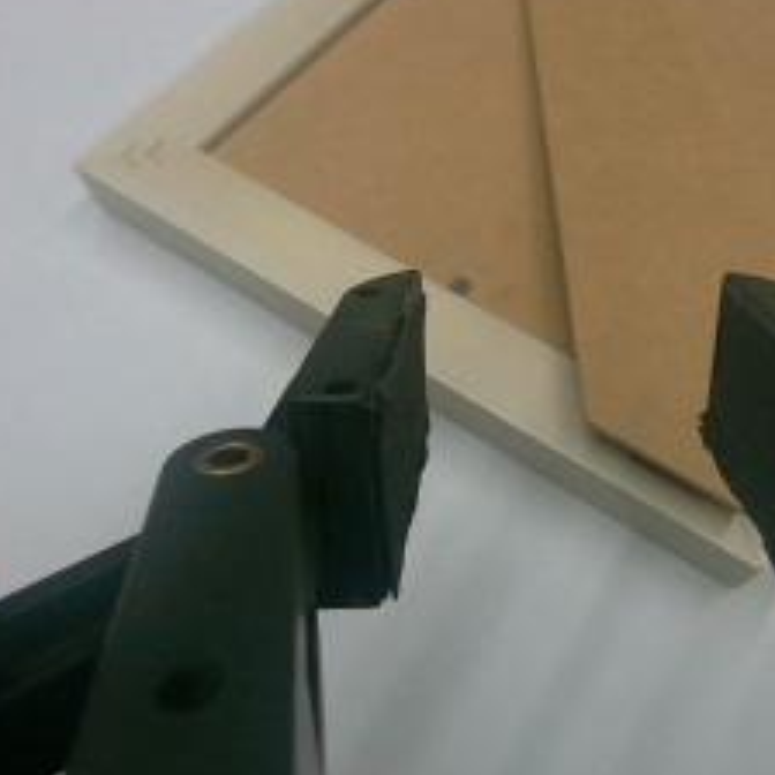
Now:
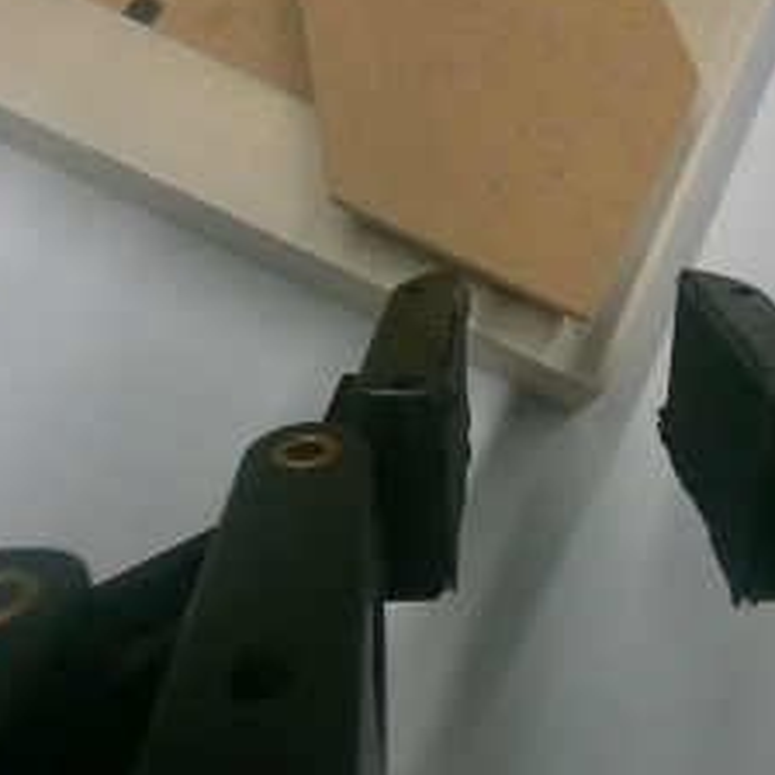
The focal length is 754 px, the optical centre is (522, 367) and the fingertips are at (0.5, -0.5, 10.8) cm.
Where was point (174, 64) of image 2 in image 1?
[474, 323]
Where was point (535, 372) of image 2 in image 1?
[713, 553]
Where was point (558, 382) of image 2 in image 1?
[729, 562]
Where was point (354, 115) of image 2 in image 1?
[601, 368]
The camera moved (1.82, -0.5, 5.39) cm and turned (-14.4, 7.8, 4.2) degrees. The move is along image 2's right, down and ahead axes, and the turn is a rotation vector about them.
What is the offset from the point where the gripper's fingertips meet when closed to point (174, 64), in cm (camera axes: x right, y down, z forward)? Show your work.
Match in image 1: (474, 323)
Lens distortion: small
Corrected for the turn = (474, 323) rotated by (14.4, -7.8, -4.2) degrees = (353, 131)
Disparity in x = 353 − 174 = 179 px
Pixels from centre = 353 − 522 = -169 px
Depth = (focal length × move right − pixels from centre × move ahead) ÷ disparity = (754 × 1.82 − (-169) × 5.39) ÷ 179 = (1372.28 − (-910.91)) ÷ 179 = 2283.19 ÷ 179 = 12.8 cm
Right of the camera = (x − centre x) × depth ÷ focal length = (174 − 522) × 12.8 ÷ 754 = -5.9 cm
Down from the camera = (y − centre y) × depth ÷ focal length = (64 − 367) × 12.8 ÷ 754 = -5.1 cm
From the fingertips = (right, down, depth) − fingertips = (-5.9, -5.1, 12.8) − (0.5, -0.5, 10.8) = (-6.4, -4.6, 2.0) cm
Would the fingertips close on that exact spot? no
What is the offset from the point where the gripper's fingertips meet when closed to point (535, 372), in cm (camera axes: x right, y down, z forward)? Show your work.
Match in image 1: (713, 553)
Lens distortion: small
Corrected for the turn = (713, 553) rotated by (14.4, -7.8, -4.2) degrees = (608, 348)
Disparity in x = 608 − 535 = 73 px
Pixels from centre = 608 − 522 = 86 px
Depth = (focal length × move right − pixels from centre × move ahead) ÷ disparity = (754 × 1.82 − 86 × 5.39) ÷ 73 = (1372.28 − 463.54) ÷ 73 = 908.74 ÷ 73 = 12.4 cm
Right of the camera = (x − centre x) × depth ÷ focal length = (535 − 522) × 12.4 ÷ 754 = 0.2 cm
Down from the camera = (y − centre y) × depth ÷ focal length = (372 − 367) × 12.4 ÷ 754 = 0.1 cm
From the fingertips = (right, down, depth) − fingertips = (0.2, 0.1, 12.4) − (0.5, -0.5, 10.8) = (-0.3, 0.6, 1.6) cm
Would the fingertips close on that exact spot? maybe
